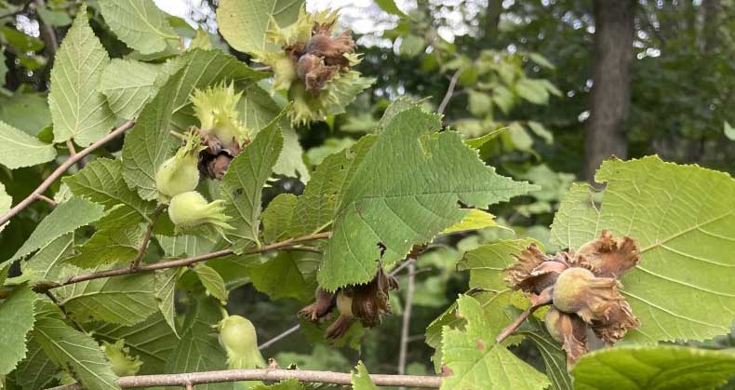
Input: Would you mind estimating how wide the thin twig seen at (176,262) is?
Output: Around 3 mm
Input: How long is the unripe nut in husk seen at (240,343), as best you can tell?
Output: Around 27 mm
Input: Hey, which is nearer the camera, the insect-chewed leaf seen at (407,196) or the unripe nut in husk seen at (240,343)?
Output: The insect-chewed leaf
